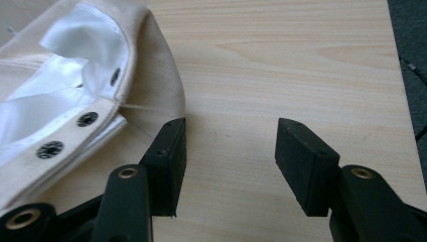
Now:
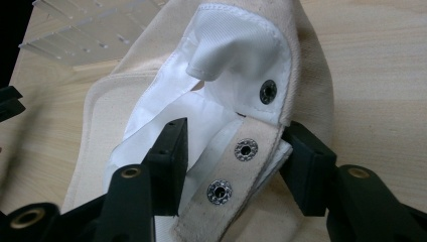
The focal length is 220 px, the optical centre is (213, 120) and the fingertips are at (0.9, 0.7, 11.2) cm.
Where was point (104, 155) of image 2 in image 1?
out of view
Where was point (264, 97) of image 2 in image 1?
[112, 80]
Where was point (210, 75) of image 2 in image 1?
[64, 51]
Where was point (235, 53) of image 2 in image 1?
[88, 41]
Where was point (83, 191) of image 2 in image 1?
out of view
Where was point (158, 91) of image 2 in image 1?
[39, 84]
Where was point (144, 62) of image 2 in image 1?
[29, 54]
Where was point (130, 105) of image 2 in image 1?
[2, 96]
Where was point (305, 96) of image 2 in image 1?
[161, 97]
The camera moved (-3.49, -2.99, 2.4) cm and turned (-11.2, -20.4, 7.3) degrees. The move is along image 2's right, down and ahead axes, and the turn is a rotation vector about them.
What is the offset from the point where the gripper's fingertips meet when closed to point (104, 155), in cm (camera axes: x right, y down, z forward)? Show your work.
Match in image 1: out of view, so can't triangulate
Estimated depth ≈ 24.5 cm
Right of the camera = (x - centre x) · depth / focal length = (104 - 213) · 24.5 / 220 = -12.1 cm
Down from the camera = (y - centre y) · depth / focal length = (155 - 120) · 24.5 / 220 = 3.9 cm
From the fingertips = (right, down, depth) - fingertips = (-12.1, 3.9, 24.5) - (0.9, 0.7, 11.2) = (-13.0, 3.2, 13.3) cm
Would the fingertips close on that exact spot? no
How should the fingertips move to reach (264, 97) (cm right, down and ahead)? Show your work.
Match in image 1: (112, 80)
Lens distortion: small
Without the rotation = (112, 80) rotated by (11.2, 20.4, -7.3) degrees = (187, 47)
Parallax in x = 187 - 264 = -77 px
Pixels from centre = 187 - 213 = -26 px
Depth = (focal length · move right - pixels from centre · move ahead) / parallax = (220 · (-3.49) - (-26) · 2.4) / (-77) = (-767.8 - (-62.4)) / (-77) = -705.4 / (-77) = 9.2 cm
Right of the camera = (x - centre x) · depth / focal length = (264 - 213) · 9.2 / 220 = 2.1 cm
Down from the camera = (y - centre y) · depth / focal length = (97 - 120) · 9.2 / 220 = -1.0 cm
From the fingertips = (right, down, depth) - fingertips = (2.1, -1.0, 9.2) - (0.9, 0.7, 11.2) = (1.2, -1.7, -2.0) cm
Would the fingertips close on that exact spot? no
